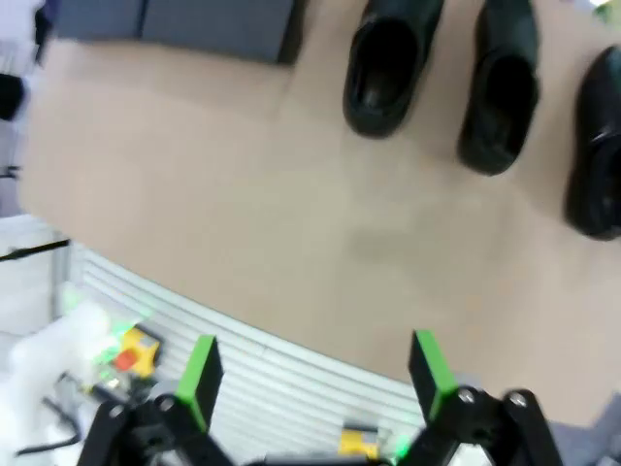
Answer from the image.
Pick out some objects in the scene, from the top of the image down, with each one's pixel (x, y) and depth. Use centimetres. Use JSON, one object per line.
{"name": "dark gray box", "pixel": [82, 19], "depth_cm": 38.6}
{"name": "dark gray box", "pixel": [262, 30], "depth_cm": 34.7}
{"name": "black shoe", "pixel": [390, 49], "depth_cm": 33.2}
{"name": "black shoe", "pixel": [504, 96], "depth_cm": 31.2}
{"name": "black shoe", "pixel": [593, 205], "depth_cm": 30.7}
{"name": "yellow device", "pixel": [139, 354], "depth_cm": 63.5}
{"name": "yellow device", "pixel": [355, 440], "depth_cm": 59.2}

